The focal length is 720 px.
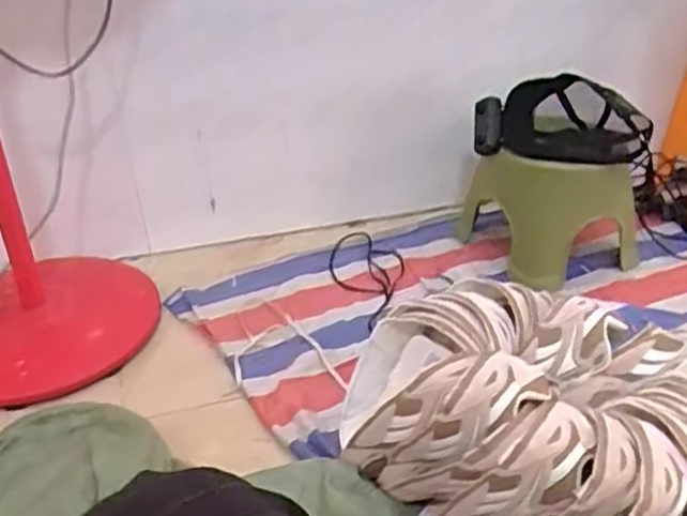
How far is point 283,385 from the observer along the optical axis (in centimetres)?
119.1

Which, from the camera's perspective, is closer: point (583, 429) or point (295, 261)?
point (583, 429)

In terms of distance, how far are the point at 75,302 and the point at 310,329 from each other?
0.558 meters

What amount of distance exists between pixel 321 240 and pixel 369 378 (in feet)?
2.070

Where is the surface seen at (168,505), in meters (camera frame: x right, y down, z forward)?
(-0.083, 0.118, 0.344)

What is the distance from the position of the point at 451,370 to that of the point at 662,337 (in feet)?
1.086

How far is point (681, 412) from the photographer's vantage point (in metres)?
0.804

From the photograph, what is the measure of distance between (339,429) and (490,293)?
308 mm

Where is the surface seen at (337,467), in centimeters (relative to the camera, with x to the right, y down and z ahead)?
(-0.7, 26.3, 90.6)

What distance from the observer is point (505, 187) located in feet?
4.542

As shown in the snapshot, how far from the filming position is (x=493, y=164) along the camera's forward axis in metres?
1.373

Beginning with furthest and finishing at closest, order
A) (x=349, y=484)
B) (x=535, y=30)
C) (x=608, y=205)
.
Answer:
(x=535, y=30), (x=608, y=205), (x=349, y=484)

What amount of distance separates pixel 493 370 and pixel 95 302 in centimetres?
101.9

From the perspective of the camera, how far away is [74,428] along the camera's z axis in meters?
1.130

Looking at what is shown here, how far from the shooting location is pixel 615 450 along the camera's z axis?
760 mm

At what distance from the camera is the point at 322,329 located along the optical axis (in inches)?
53.04

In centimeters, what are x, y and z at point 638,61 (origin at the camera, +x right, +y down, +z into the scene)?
(65.4, -43.5, 159.9)

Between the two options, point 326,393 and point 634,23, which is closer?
point 326,393

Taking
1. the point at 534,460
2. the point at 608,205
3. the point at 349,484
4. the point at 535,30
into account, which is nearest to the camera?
the point at 534,460

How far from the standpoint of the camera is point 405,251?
1.580 meters

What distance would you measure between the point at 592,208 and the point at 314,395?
60.9 cm

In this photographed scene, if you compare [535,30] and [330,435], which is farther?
[535,30]

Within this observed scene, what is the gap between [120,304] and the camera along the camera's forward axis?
154.5 cm
